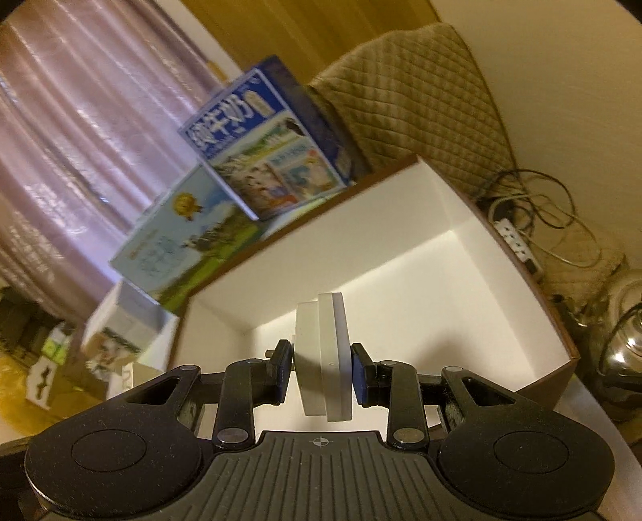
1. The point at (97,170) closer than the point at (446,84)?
no
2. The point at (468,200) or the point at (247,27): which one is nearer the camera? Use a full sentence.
Looking at the point at (468,200) and the point at (247,27), what sits nearer the lens is the point at (468,200).
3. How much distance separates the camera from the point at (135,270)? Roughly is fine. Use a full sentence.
The depth of the point at (135,270) is 52 centimetres.
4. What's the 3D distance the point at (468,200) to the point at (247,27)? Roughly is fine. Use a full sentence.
The vector from the point at (468,200) to the point at (247,27) has a length of 56 centimetres.
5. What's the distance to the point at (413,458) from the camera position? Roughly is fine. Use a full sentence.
The point at (413,458) is at a depth of 5 centimetres.
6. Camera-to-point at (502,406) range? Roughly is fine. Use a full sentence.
The point at (502,406) lies at roughly 6 centimetres from the camera.
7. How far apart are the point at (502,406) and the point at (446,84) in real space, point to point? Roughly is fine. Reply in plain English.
Straight-line distance, the point at (502,406) to the point at (446,84): 73 centimetres.
